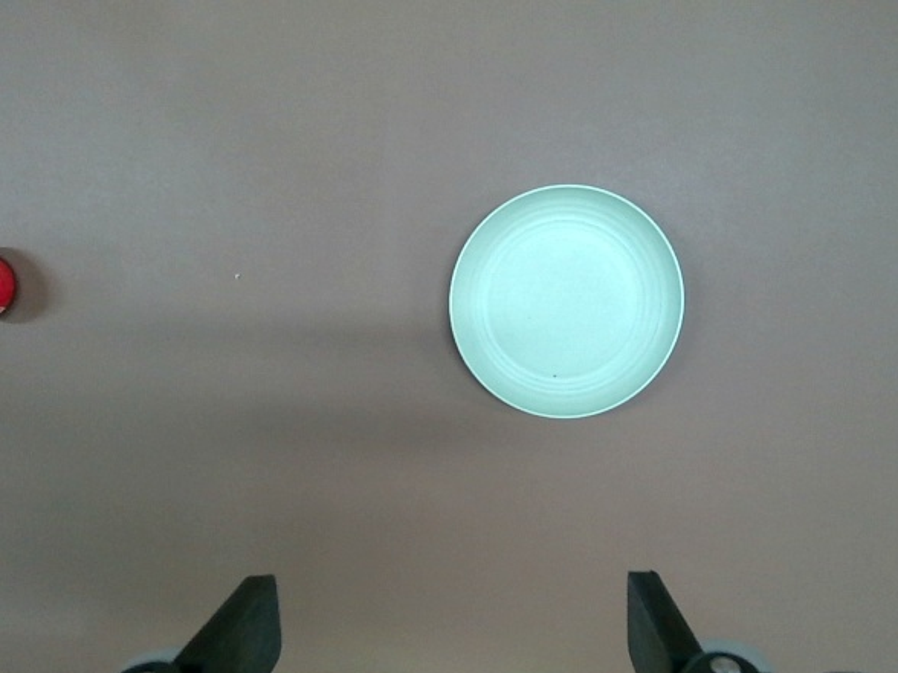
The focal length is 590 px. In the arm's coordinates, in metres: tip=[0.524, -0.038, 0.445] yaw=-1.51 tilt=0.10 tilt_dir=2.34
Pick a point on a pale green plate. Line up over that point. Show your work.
Pale green plate: at (565, 301)
Going straight down, the gripper lands at: (510, 349)
Gap right in the image ≈ 0.056 m
Gap up in the image ≈ 0.048 m
Image right, in the arm's axes = (cos(yaw), sin(yaw)) = (cos(-1.51), sin(-1.51)) = (0.061, -0.998)
Image up, in the arm's axes = (-sin(yaw), cos(yaw)) = (0.998, 0.061)
Move = gap right × image right + gap up × image up = 0.056 × (0.061, -0.998) + 0.048 × (0.998, 0.061) = (0.051, -0.053) m
New position = tip + move = (0.524, -0.038) + (0.051, -0.053) = (0.575, -0.091) m
Distance to move = √(0.051² + (-0.053)²) = 0.074 m
Already lined up (within 0.02 m)? 0.074 ≥ 0.02, so no
